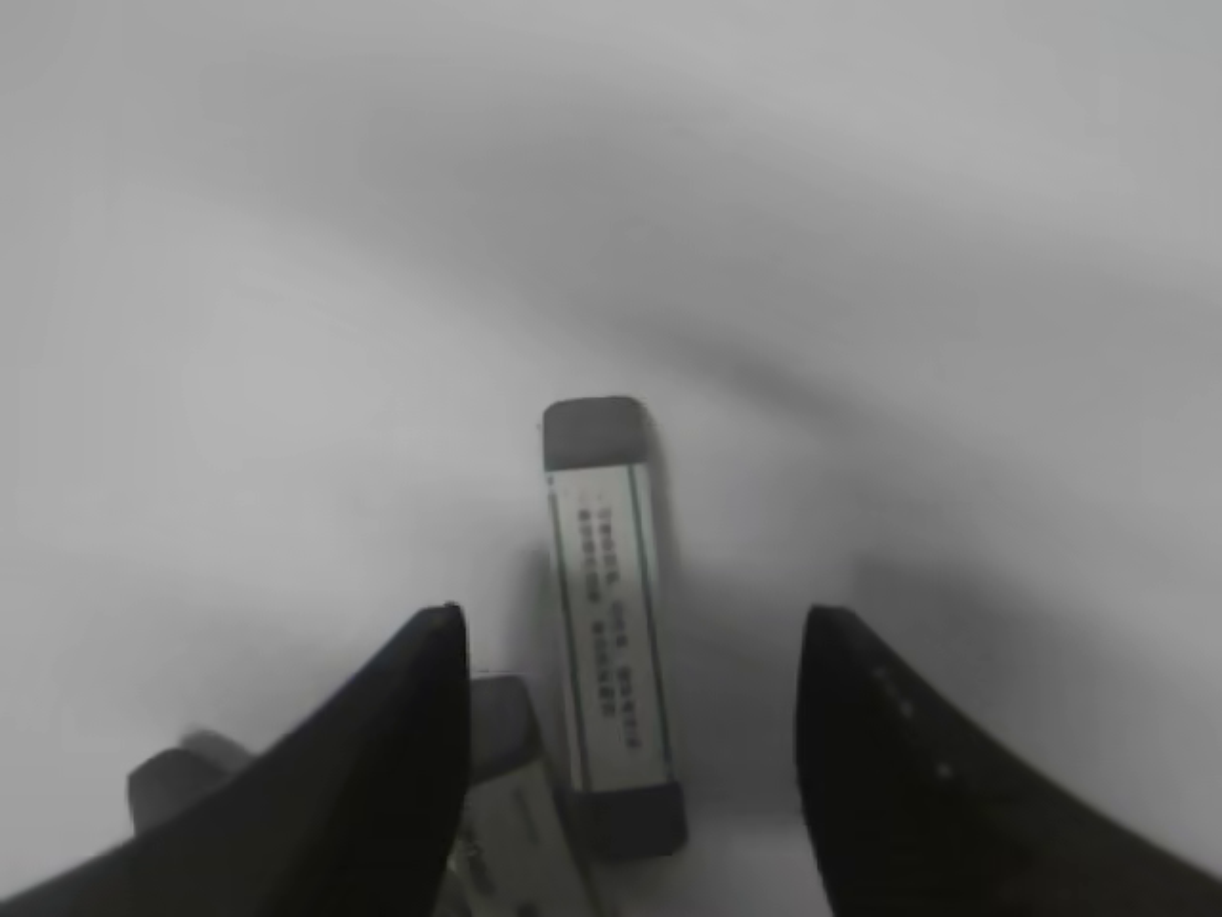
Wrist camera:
**width of the eraser in mm?**
15 mm.

**The eraser: how long?
A) 70 mm
B) 32 mm**
A

